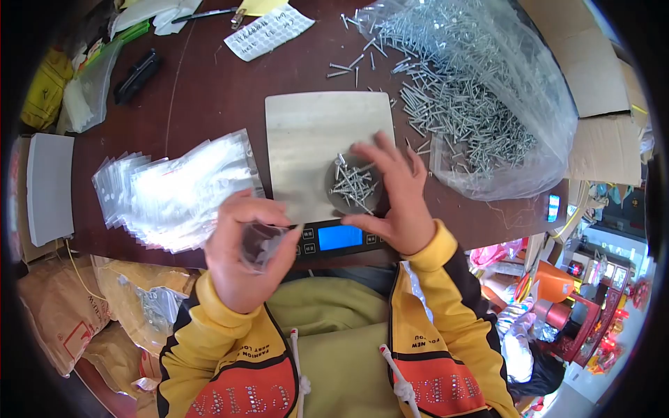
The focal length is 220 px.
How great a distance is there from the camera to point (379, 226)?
0.772 ft

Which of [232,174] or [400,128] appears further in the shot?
[400,128]

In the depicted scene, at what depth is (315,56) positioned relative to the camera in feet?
0.864

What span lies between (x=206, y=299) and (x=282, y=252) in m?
0.096

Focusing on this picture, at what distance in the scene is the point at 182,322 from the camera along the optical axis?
181mm

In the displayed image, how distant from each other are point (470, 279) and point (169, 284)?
1.488 feet

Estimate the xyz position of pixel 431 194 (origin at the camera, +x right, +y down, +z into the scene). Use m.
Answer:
(0.157, -0.022, 0.323)

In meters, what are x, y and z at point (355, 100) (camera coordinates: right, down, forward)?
(0.026, -0.136, 0.247)

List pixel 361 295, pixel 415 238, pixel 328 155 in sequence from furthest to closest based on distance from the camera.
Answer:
1. pixel 361 295
2. pixel 328 155
3. pixel 415 238

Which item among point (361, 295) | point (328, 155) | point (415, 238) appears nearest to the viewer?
point (415, 238)

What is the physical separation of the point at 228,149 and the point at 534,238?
2.836ft

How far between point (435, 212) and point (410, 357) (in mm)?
232

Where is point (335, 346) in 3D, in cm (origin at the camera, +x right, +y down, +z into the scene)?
(0.0, 16.2, 21.3)

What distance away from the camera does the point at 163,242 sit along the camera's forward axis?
24.7 cm

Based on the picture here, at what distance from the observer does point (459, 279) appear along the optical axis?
0.751 feet

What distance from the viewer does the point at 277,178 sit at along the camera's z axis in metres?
0.244

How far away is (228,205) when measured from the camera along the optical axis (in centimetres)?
14.6

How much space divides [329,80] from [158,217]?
32.6 centimetres

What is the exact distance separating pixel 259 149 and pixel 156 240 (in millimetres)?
216

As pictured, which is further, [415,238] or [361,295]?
[361,295]

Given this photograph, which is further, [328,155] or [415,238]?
[328,155]

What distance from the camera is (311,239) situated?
11.01 inches

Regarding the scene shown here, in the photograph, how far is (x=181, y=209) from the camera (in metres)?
0.250
